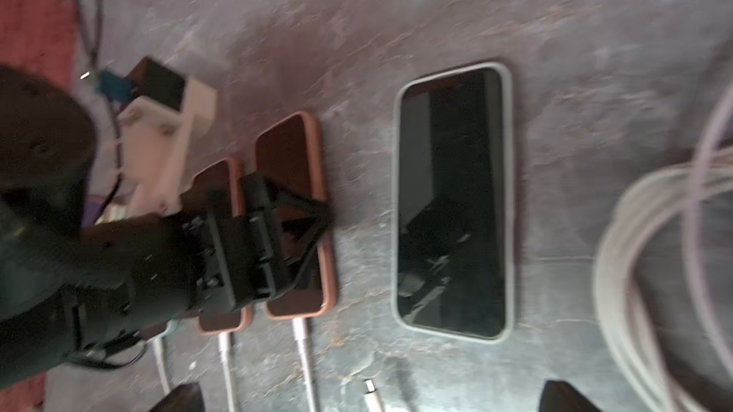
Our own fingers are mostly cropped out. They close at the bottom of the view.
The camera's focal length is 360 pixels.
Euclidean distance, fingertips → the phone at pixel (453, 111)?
17.7 centimetres
